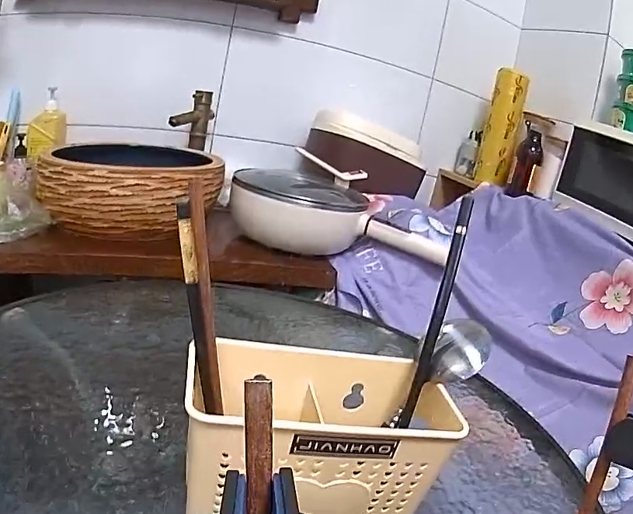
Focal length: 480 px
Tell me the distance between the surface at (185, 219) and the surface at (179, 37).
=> 104.4 cm.
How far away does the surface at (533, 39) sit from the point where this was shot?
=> 132.0 cm.
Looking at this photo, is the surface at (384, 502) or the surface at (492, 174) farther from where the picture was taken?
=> The surface at (492, 174).
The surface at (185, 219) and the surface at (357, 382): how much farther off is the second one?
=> 4.4 cm.
